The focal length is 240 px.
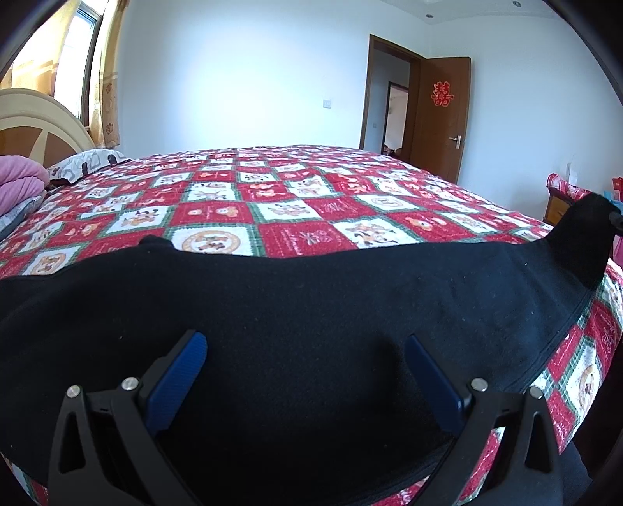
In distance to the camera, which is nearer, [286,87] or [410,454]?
[410,454]

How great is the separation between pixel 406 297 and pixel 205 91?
2.41m

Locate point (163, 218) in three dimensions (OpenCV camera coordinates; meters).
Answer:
(-0.167, -0.056, 0.243)

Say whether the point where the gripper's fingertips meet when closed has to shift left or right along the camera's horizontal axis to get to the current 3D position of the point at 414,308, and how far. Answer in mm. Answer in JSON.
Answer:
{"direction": "right", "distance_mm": 68}

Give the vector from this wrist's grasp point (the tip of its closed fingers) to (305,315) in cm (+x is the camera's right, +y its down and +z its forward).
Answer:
(0.1, -0.9, -0.8)

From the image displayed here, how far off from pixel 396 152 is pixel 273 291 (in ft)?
15.53

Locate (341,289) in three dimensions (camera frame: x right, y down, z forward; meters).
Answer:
(0.022, 0.014, 0.142)

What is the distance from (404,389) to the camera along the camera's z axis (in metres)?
0.09

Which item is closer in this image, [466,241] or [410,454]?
[410,454]

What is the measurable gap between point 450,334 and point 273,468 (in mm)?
120

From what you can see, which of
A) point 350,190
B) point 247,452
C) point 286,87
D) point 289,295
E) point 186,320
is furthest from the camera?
point 286,87

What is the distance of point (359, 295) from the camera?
5.48 inches

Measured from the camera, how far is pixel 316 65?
1.78 meters

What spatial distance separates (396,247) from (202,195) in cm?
29.1

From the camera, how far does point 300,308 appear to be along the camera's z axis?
126 millimetres

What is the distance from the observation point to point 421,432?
0.08m

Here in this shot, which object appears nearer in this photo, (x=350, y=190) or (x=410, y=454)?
(x=410, y=454)

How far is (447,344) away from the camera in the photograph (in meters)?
0.12

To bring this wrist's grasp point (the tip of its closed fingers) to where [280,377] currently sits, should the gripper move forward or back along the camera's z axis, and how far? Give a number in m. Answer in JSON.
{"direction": "back", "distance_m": 0.035}

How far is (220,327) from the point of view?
4.26 inches

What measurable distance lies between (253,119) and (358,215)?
2.19m

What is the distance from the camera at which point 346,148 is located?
132.8 cm

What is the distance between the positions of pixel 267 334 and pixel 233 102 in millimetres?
2385

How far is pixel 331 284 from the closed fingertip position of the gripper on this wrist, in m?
0.03

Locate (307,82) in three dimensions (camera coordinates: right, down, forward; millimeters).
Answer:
(26, -1842, 1874)

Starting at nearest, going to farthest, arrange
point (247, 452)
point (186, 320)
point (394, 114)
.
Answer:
point (247, 452)
point (186, 320)
point (394, 114)

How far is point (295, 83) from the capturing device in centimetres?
184.8
